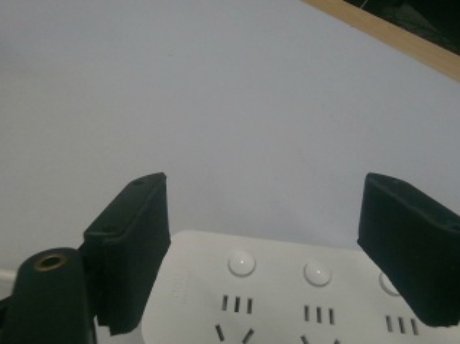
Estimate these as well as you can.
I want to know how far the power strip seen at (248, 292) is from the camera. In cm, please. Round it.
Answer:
16 cm
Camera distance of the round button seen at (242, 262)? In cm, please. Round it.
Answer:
17 cm
